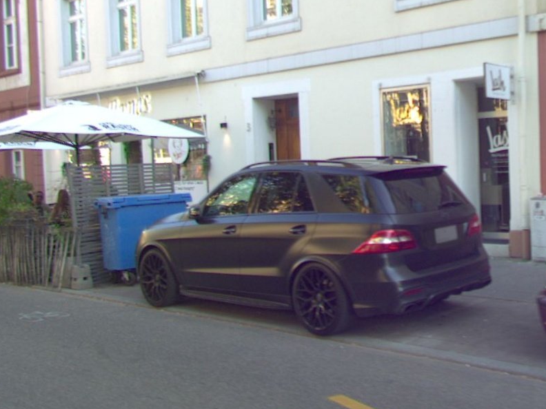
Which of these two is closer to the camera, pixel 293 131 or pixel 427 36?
pixel 427 36

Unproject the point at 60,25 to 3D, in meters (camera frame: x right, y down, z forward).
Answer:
(-5.64, -4.76, 20.07)

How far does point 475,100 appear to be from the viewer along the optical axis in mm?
11350

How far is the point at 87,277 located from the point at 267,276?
437cm

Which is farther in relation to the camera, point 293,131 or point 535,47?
point 293,131

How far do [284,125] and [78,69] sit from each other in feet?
24.1

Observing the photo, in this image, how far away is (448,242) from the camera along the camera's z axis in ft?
21.7

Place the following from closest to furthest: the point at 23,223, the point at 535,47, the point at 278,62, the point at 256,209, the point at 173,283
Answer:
1. the point at 256,209
2. the point at 173,283
3. the point at 535,47
4. the point at 23,223
5. the point at 278,62

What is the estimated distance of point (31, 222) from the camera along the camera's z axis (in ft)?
39.2

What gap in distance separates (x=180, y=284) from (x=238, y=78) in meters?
7.06

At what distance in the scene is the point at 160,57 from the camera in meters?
16.8

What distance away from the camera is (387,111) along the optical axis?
39.9ft

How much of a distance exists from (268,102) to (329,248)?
8.63 m

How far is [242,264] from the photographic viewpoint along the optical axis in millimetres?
7641

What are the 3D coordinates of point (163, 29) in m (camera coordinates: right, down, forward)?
(-2.45, -3.95, 16.63)

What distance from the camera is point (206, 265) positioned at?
821 cm

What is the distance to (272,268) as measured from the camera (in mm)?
7141

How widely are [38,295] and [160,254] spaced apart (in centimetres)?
302

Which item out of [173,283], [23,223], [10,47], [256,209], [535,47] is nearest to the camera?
[256,209]

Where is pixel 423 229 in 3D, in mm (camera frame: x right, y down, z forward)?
(1481, 243, 6635)

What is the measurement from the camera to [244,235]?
751 centimetres

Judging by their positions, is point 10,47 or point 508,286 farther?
point 10,47

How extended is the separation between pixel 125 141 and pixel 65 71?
5275 mm
